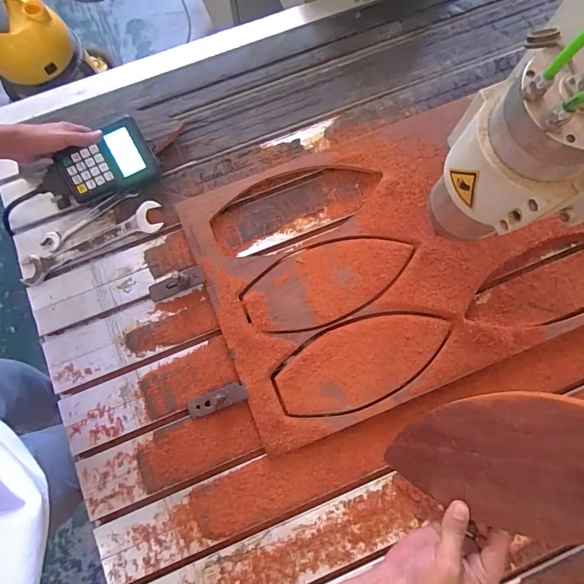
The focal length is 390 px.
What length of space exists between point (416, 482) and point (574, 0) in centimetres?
50.1

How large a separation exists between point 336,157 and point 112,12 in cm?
163.3

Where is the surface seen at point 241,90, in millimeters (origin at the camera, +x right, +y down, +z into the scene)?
(-95, -383, 740)

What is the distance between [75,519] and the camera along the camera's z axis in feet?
4.12

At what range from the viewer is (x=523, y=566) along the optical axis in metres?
0.57

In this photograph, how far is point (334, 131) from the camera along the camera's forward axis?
715mm

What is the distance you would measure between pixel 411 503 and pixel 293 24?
2.926 ft

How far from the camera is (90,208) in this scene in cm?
68.4

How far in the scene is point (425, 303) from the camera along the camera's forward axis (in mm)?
634

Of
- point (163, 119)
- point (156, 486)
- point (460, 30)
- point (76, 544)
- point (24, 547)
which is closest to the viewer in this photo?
point (24, 547)

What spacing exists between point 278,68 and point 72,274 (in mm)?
537

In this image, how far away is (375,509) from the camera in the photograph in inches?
23.15

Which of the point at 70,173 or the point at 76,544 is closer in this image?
the point at 70,173

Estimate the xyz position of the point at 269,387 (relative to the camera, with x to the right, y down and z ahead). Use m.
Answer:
(-0.035, 0.150, 0.612)

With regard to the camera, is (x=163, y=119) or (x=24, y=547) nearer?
(x=24, y=547)

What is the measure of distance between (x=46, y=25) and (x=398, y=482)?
1.58 meters

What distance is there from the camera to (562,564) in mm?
573

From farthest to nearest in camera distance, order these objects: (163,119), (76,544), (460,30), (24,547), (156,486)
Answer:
1. (76,544)
2. (460,30)
3. (163,119)
4. (156,486)
5. (24,547)

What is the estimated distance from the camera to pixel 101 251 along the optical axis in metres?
0.68

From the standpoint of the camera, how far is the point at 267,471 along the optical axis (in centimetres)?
59.5

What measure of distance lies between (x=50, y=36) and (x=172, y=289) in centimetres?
114.3

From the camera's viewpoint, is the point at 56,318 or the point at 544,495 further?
the point at 56,318

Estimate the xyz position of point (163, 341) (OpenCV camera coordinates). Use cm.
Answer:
(-21.1, 8.1, 63.9)
